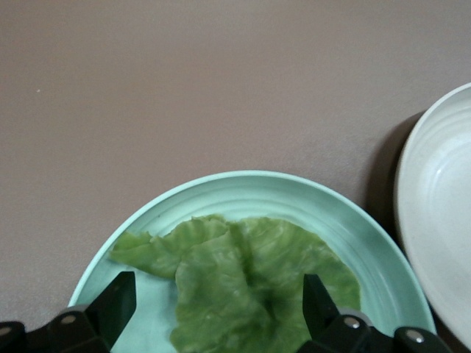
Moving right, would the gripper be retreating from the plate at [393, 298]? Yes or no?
No
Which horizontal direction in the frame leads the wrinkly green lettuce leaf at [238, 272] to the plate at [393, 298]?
right
